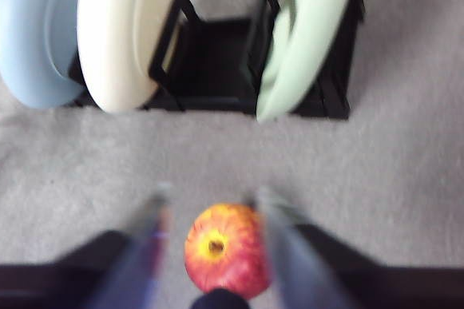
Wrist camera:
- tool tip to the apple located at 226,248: 0.14 m
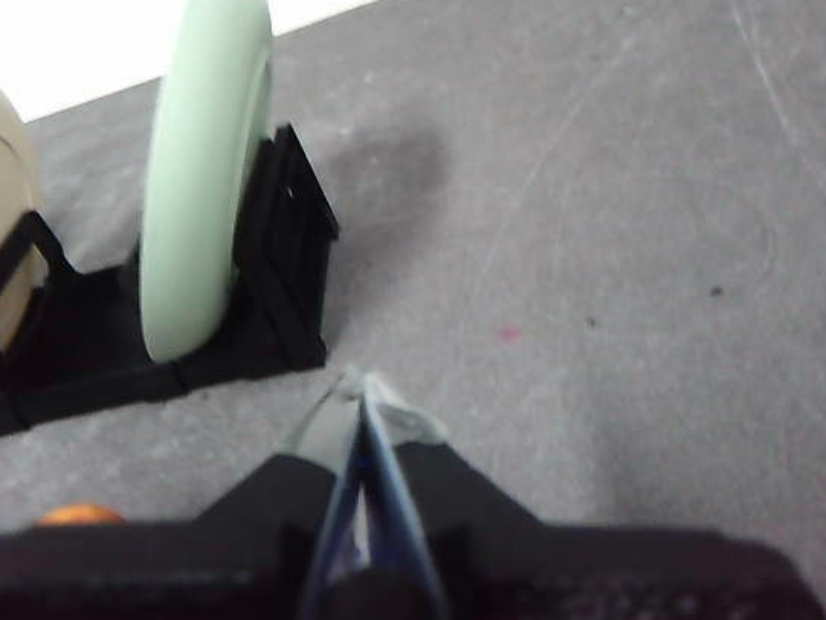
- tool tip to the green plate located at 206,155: 0.15 m
